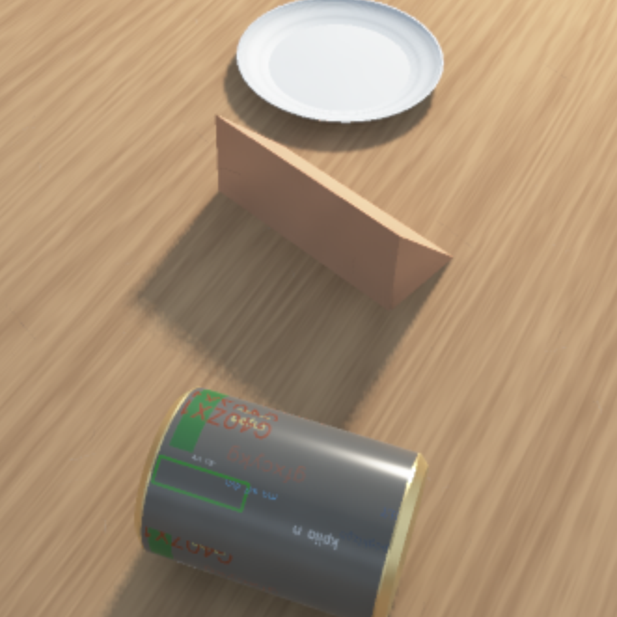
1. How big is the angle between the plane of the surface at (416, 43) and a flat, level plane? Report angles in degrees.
22°.
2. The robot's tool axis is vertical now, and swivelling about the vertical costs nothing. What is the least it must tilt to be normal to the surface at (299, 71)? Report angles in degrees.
0°.
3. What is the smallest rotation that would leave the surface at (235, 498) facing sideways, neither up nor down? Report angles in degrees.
55°.
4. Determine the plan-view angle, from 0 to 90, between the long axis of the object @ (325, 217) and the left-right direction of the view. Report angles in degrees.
43°.
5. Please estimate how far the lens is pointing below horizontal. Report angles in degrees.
50°.
